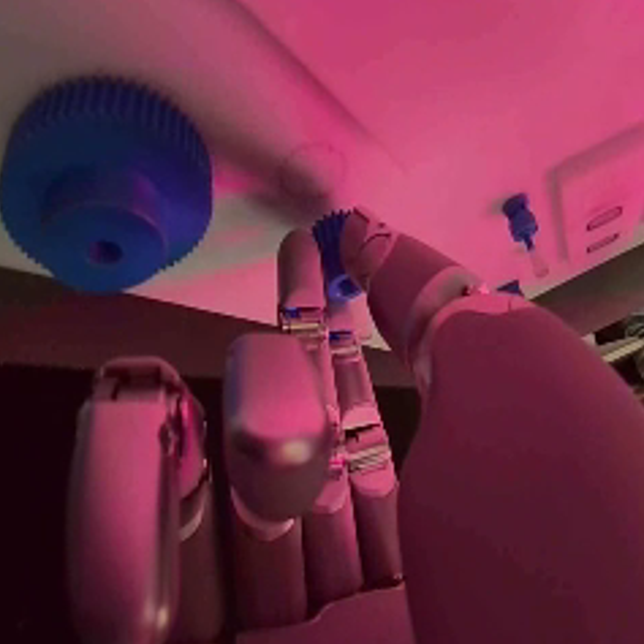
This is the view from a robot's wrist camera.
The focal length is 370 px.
> The point at (139, 313) vs the point at (210, 180), which is nearer the lens? Reply in plain English.
The closer one is the point at (210, 180).
> What's the distance from my viewpoint to the point at (164, 319)? Reply in plain English.
That's 18.4 cm.
> Depth of the point at (582, 85) from the viewer? Reply in plain English.
I'd estimate 9.7 cm.
> i need the depth for the point at (297, 188)
Reply in plain English.
Roughly 12.9 cm from the viewpoint.
> Could you estimate how far the point at (194, 207) is from the camera? Reply in plain English.
The point at (194, 207) sits about 9.9 cm away.
> Tell me how far into the scene the point at (528, 161) sits, measured from the camera. Reply in plain English.
It's 13.3 cm away.
